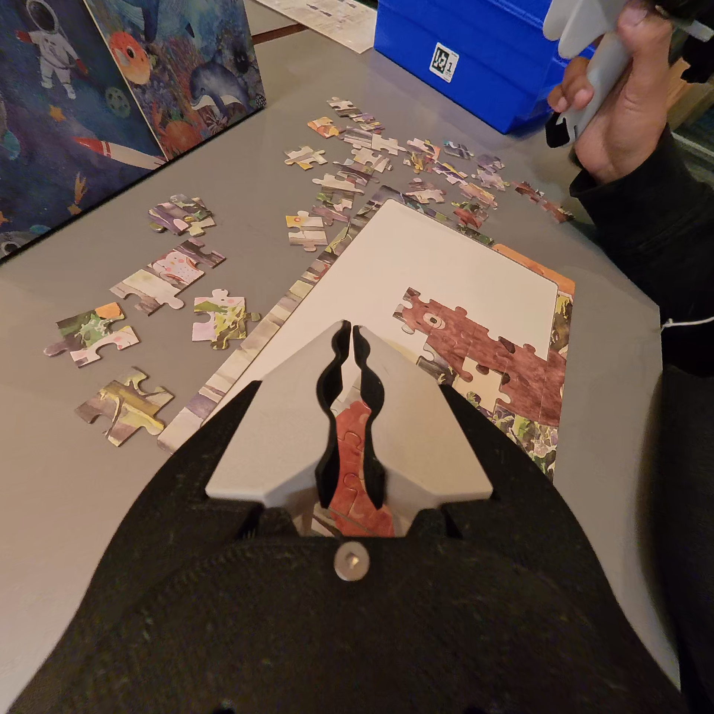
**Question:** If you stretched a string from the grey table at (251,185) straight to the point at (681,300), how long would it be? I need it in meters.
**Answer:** It comes to 0.419 m.

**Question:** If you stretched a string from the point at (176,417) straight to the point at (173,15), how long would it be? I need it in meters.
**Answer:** It comes to 0.303 m.

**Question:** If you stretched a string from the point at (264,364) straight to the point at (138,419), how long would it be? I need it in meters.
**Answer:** It comes to 0.071 m.

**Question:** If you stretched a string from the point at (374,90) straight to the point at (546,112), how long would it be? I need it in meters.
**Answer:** It comes to 0.260 m.

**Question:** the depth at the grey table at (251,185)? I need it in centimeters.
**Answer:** 26.7 cm or so.

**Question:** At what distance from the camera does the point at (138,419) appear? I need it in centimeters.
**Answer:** Roughly 16.0 cm from the viewpoint.

